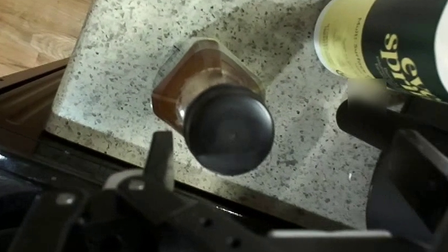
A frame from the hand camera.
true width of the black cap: 3.8 centimeters.
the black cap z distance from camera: 17.1 centimeters.
